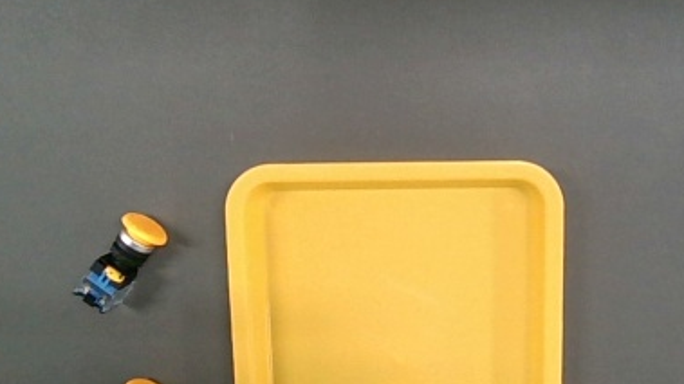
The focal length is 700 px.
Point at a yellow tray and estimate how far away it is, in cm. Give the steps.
Pixel: (397, 296)
Endpoints: (235, 359), (560, 359)
Apparent size = 560 - 235 = 325 px
Physical size: about 26.3 cm
Depth = focal length * physical size / apparent size = 700 * 26.3 / 325 = 56.6 cm
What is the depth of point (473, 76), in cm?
56.3
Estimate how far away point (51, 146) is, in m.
0.577
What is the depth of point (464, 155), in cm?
57.1
